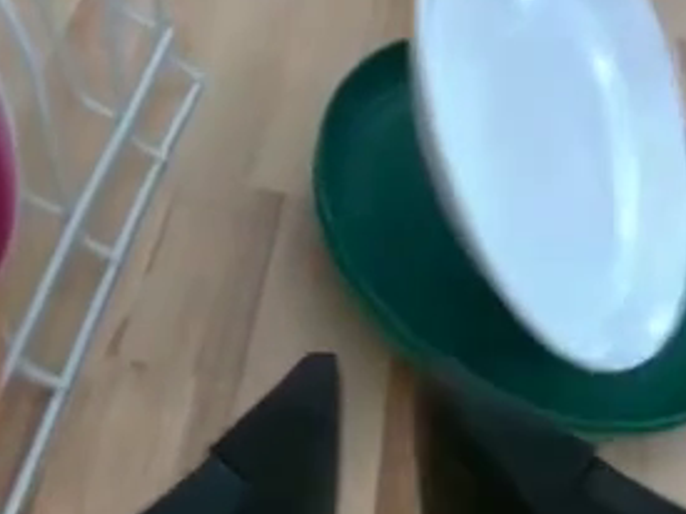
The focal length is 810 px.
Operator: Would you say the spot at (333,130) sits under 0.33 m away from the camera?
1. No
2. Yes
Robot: 1.
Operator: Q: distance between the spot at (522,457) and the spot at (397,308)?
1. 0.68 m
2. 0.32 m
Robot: 2.
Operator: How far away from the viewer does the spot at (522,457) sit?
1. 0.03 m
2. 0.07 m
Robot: 2.
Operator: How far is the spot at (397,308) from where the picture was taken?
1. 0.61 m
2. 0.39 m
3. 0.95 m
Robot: 2.
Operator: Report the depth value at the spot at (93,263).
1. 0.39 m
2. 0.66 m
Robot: 1.
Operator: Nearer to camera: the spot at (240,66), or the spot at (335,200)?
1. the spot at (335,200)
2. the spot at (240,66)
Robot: 1.
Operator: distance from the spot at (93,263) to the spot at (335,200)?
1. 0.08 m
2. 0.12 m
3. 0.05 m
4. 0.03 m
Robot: 2.
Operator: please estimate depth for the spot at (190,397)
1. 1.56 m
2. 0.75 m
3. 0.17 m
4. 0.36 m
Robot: 4.
